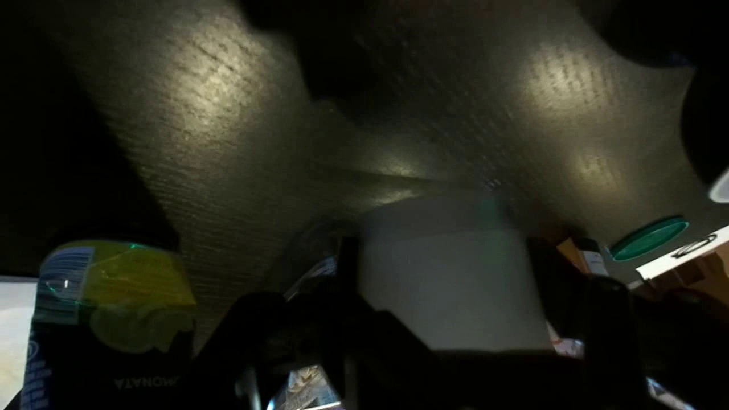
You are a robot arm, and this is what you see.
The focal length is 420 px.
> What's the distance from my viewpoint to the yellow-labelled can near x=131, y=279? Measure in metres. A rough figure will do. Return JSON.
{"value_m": 0.18}
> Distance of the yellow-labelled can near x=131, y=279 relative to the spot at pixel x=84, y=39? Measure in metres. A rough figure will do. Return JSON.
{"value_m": 0.10}
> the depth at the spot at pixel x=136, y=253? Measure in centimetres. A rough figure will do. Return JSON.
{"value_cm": 19}
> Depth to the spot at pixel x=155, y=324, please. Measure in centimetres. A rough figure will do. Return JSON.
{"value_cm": 18}
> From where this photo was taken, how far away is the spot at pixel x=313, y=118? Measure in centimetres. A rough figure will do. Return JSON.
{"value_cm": 17}
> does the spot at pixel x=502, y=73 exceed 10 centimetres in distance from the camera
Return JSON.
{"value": true}
